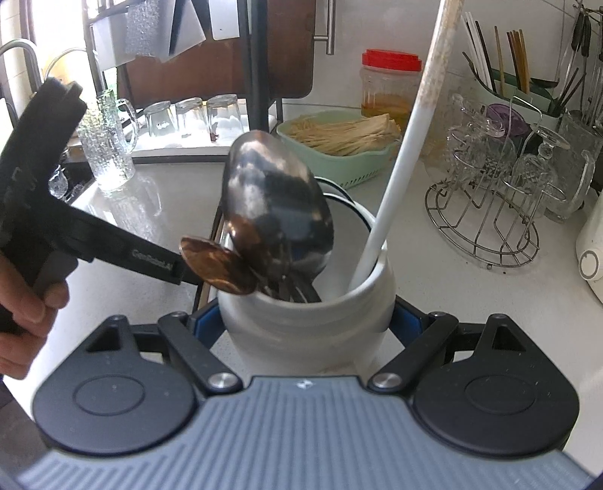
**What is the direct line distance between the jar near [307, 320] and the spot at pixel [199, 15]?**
It comes to 16.0 inches.

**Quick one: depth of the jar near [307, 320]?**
3.1 inches.

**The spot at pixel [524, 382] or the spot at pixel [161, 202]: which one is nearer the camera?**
The spot at pixel [524, 382] is closer to the camera.

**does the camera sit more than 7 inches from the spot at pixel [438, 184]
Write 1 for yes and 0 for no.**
1

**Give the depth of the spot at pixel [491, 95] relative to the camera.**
It's roughly 11.6 inches from the lens.

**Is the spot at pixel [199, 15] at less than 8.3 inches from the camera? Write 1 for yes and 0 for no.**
0

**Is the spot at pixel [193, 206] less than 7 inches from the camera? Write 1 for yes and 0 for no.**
0

